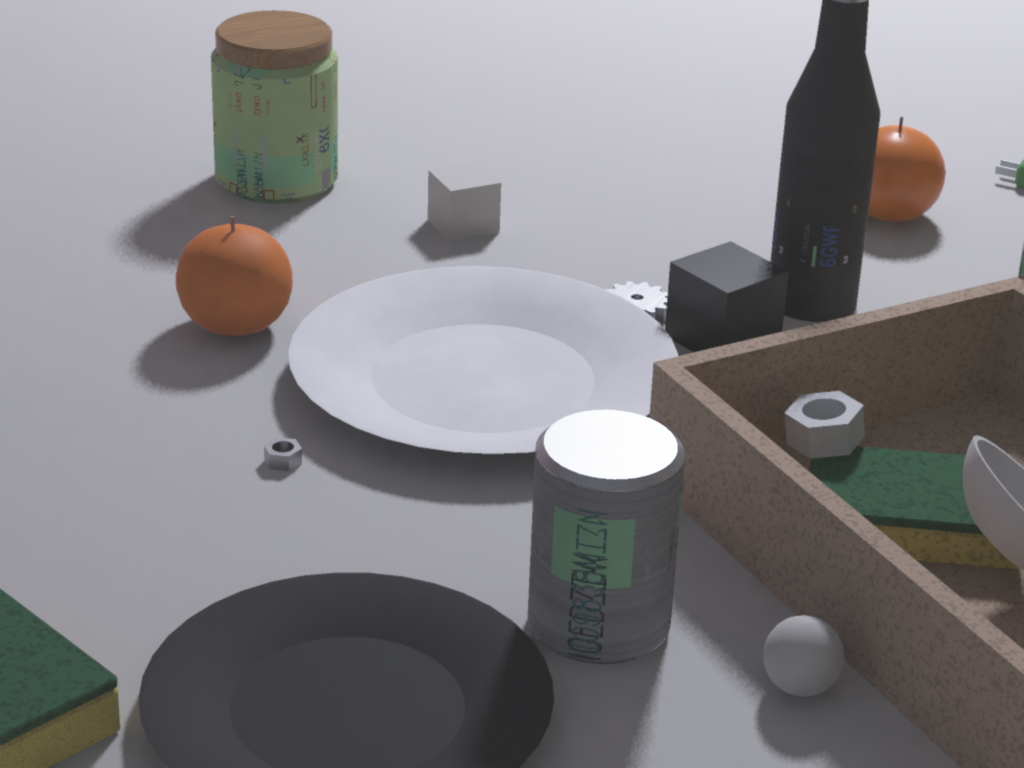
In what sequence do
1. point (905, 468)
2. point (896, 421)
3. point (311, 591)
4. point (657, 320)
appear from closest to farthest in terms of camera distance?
point (311, 591) → point (905, 468) → point (896, 421) → point (657, 320)

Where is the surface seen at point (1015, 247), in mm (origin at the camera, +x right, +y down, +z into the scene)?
(356, -96, 1564)

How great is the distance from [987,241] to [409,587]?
612mm

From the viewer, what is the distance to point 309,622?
1.127 metres

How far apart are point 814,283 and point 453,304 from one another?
235 millimetres

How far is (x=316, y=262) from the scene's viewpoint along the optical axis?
1.505 meters

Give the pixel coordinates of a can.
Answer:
[604,535]

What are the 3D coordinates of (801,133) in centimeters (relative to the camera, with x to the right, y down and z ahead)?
(18.3, -15.8, 139.8)

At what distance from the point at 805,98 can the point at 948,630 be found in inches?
18.07

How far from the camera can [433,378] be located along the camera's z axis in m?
1.362

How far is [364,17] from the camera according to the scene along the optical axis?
192.6 centimetres

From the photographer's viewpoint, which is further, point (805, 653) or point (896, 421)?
point (896, 421)

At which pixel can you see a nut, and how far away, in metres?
[824,424], 1.234 metres

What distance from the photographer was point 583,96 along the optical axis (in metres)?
1.784

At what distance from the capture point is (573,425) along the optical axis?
3.634 feet

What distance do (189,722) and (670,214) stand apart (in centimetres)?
66.8

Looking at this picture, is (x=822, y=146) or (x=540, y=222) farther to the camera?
(x=540, y=222)

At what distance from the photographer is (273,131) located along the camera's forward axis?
5.091 ft

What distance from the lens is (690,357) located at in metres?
1.248
